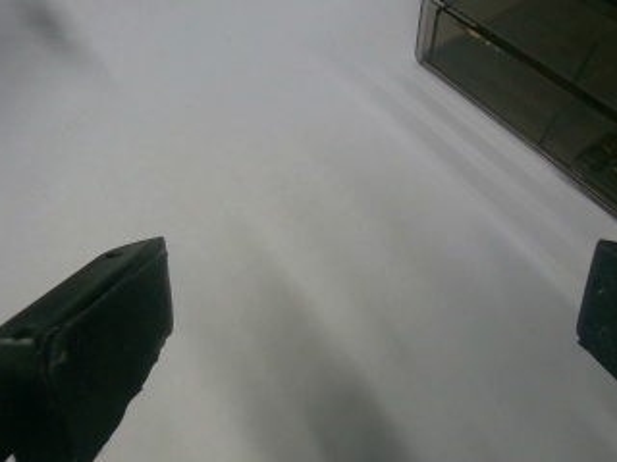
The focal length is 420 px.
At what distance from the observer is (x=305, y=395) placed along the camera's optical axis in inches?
5.68

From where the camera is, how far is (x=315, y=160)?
19.5 centimetres

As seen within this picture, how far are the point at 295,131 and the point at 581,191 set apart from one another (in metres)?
0.130

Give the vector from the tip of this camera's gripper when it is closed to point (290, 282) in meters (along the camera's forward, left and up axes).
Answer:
(0.054, 0.022, -0.014)

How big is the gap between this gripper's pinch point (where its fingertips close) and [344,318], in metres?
0.051

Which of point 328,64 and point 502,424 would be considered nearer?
point 502,424

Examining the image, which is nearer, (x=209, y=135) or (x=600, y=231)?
(x=600, y=231)

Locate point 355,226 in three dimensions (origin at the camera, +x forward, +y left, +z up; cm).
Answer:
(17.5, -2.0, 0.2)

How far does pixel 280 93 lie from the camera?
0.221 meters

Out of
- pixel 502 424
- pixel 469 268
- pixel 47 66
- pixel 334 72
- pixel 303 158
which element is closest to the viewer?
pixel 502 424

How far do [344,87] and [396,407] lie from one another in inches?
6.14

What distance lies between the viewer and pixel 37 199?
0.669 ft

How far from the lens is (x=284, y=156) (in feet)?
0.653

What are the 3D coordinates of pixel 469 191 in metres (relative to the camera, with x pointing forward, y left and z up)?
(0.177, -0.069, 0.017)

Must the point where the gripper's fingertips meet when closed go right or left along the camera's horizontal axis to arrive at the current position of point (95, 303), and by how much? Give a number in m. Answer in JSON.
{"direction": "left", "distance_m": 0.045}

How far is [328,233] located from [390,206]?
1.15 inches

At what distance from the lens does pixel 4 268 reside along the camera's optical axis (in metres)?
0.186

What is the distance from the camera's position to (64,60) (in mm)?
257

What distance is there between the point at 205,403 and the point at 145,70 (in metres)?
0.189

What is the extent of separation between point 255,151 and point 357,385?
0.117 metres

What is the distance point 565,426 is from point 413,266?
0.237 feet

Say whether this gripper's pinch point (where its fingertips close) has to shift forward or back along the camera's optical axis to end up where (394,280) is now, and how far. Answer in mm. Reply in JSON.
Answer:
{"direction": "forward", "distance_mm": 50}

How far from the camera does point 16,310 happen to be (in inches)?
6.86

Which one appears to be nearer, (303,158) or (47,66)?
(303,158)

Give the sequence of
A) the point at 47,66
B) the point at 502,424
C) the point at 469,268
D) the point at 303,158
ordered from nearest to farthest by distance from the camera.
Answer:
the point at 502,424
the point at 469,268
the point at 303,158
the point at 47,66

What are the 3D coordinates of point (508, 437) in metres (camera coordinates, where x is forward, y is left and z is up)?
(0.130, -0.064, -0.066)

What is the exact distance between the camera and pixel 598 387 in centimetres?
13.3
